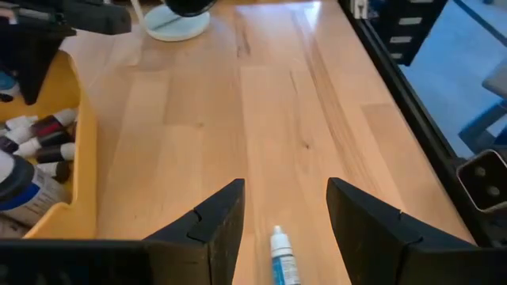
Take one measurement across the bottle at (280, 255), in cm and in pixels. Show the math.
True size ≈ 1.7 cm
Edge pixels: (272, 256), (293, 254)
Size in the image = √((293 − 272)² + (256 − 254)²) = 21 px
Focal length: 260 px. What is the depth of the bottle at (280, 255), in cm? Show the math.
Distance = focal length × true size ÷ size in the image = 260 × 1.7 ÷ 21 = 21.0 cm
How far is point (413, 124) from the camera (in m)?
0.298
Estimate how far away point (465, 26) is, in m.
1.617
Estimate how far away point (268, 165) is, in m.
0.271
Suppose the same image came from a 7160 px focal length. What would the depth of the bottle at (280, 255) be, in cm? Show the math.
Distance = focal length × true size ÷ size in the image = 7160 × 1.7 ÷ 21 = 579.6 cm
